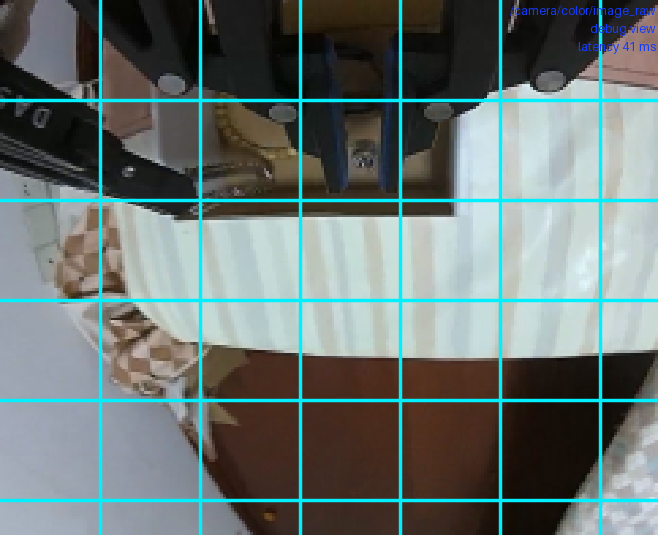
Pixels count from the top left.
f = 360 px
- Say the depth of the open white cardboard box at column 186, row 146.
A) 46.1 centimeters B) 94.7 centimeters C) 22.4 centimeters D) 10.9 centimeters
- C
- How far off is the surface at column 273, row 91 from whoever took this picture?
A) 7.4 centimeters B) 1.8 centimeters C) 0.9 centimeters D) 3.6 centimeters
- A
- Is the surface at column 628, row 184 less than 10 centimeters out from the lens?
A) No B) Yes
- A
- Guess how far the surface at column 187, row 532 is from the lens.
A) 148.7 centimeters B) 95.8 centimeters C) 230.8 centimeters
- B
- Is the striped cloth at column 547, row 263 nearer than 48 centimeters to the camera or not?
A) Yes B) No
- A
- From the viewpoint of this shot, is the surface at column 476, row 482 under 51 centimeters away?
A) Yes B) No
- B
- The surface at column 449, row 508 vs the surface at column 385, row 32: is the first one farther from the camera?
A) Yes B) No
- A
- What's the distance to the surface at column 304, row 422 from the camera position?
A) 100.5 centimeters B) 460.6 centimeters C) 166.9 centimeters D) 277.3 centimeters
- A
